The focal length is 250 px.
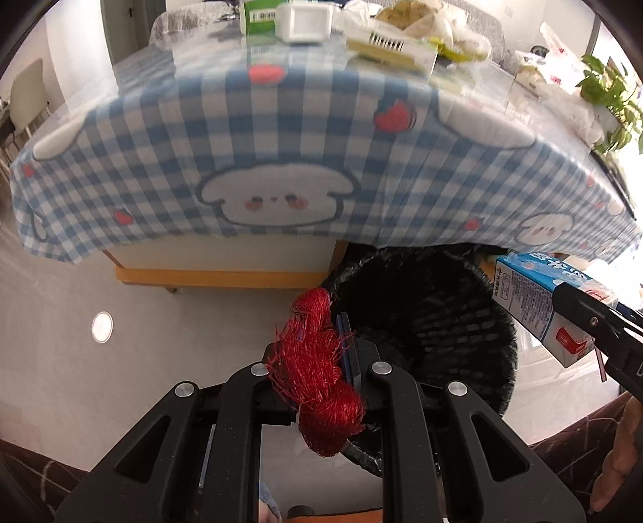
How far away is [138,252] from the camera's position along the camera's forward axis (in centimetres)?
30.9

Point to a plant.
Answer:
(606, 93)

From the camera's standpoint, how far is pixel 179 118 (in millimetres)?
116

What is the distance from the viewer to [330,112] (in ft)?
0.409

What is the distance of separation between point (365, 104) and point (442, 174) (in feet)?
0.283

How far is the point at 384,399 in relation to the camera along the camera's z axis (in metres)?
0.068

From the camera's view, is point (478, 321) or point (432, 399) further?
point (478, 321)

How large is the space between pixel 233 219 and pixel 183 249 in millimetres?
151

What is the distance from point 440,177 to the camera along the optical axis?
0.169 meters

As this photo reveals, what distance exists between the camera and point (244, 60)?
0.116 metres

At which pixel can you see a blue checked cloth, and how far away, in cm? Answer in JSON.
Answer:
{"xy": [281, 132], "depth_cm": 13.6}

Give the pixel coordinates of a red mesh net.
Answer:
(316, 374)

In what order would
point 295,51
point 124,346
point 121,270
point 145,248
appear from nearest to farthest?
point 295,51 → point 145,248 → point 121,270 → point 124,346

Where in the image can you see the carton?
[539,301]

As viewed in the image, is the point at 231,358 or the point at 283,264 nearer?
the point at 283,264

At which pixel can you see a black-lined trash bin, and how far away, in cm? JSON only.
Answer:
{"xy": [434, 322], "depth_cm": 38.4}

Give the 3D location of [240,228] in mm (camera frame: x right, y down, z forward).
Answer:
(-74, -33, 224)

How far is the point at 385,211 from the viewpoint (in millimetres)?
203

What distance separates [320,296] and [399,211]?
4.84 inches

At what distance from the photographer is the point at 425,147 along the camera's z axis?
0.473ft

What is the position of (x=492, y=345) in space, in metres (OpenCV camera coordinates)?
(0.243, 0.114, 0.271)

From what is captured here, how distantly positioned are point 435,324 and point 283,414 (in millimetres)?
388
